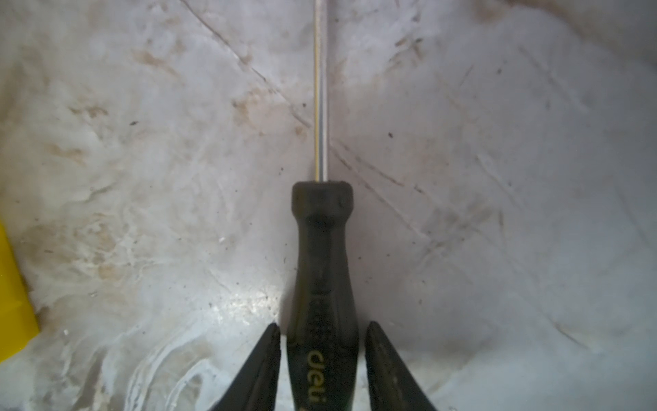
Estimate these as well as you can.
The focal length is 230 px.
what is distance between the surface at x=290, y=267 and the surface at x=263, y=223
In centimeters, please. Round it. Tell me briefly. approx 2 cm
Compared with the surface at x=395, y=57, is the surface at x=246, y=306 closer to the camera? no
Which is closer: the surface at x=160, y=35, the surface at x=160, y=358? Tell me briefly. That would be the surface at x=160, y=35.
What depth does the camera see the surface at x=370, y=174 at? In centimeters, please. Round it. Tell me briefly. Depth: 9 cm.
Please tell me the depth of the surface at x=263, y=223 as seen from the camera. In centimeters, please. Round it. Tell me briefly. Estimated at 9 cm.
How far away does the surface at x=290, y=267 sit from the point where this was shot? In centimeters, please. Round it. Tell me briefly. Roughly 10 cm from the viewpoint.
